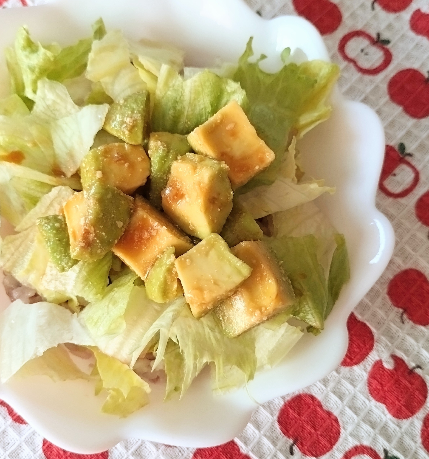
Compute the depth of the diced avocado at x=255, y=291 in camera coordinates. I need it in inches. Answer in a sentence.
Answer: Looking through the camera, the diced avocado at x=255, y=291 is about 9.9 in away.
